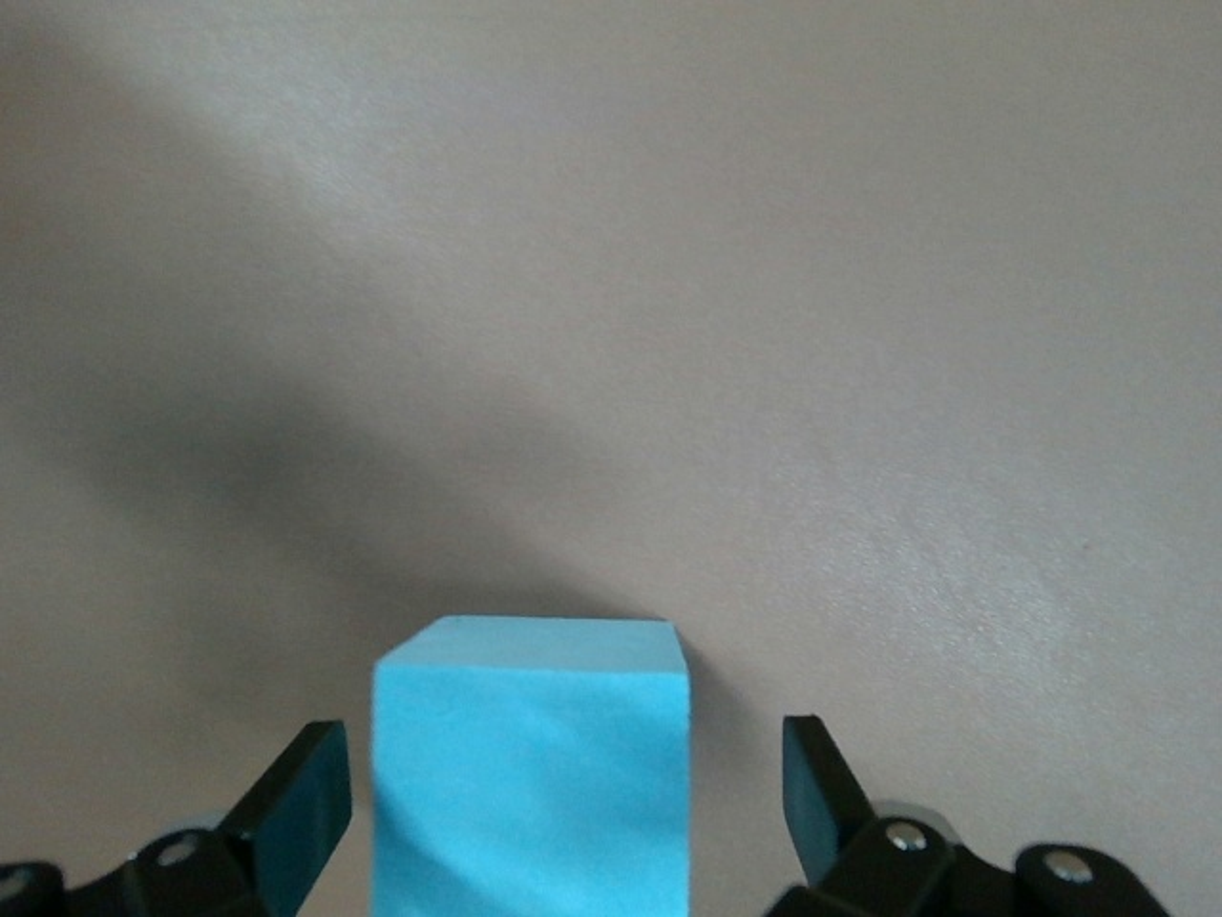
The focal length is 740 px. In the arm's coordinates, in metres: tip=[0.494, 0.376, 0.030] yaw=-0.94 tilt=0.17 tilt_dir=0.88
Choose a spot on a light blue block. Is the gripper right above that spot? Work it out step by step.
Light blue block: pixel (531, 767)
Where the gripper would land: (567, 730)
Error right in the picture ≈ -0.003 m
Error up in the picture ≈ 0.002 m
Picture right, in the arm's axes = (cos(yaw), sin(yaw)) = (cos(-0.94), sin(-0.94)) = (0.590, -0.808)
Picture up, in the arm's axes = (-sin(yaw), cos(yaw)) = (0.808, 0.590)
Move = error right × picture right + error up × picture up = -0.003 × (0.590, -0.808) + 0.002 × (0.808, 0.590) = (0.000, 0.004) m
New position = tip + move = (0.494, 0.376) + (0.000, 0.004) = (0.494, 0.380) m
Distance to move = √(0.000² + 0.004²) = 0.004 m
Lined up (within 0.02 m)? 0.004 < 0.02, so yes
